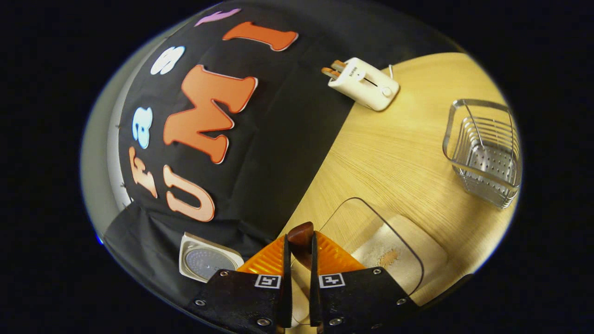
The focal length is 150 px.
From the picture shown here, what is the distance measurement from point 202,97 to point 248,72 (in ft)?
0.622

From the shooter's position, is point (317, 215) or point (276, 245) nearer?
point (276, 245)

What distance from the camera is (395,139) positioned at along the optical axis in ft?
0.894

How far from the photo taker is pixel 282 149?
1.752 ft

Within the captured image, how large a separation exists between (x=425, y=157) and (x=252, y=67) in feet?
1.846

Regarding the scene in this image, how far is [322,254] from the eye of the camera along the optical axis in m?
0.098

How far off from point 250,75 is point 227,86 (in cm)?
8.8

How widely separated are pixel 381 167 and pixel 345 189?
0.137 m

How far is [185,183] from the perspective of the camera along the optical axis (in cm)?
51.5

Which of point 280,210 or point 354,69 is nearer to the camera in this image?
point 354,69

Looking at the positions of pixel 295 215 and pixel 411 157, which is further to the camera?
pixel 295 215

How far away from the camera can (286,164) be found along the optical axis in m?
0.567

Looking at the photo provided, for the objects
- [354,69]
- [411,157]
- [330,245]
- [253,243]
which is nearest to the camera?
[330,245]

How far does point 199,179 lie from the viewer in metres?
0.518

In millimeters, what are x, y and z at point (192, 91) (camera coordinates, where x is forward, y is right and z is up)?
(355, -384, 324)

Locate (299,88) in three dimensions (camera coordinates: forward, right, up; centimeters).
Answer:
(44.4, 0.2, 32.5)

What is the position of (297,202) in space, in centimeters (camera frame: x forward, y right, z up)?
(67.3, -0.7, -16.6)

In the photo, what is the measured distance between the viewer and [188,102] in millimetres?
369

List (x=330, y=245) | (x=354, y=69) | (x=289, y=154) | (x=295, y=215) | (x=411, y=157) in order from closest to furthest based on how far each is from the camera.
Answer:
(x=330, y=245), (x=411, y=157), (x=354, y=69), (x=289, y=154), (x=295, y=215)

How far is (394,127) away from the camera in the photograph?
0.934 feet

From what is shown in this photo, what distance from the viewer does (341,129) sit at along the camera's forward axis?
1.798ft

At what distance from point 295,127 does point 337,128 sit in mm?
168

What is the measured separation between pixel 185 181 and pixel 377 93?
2.581ft
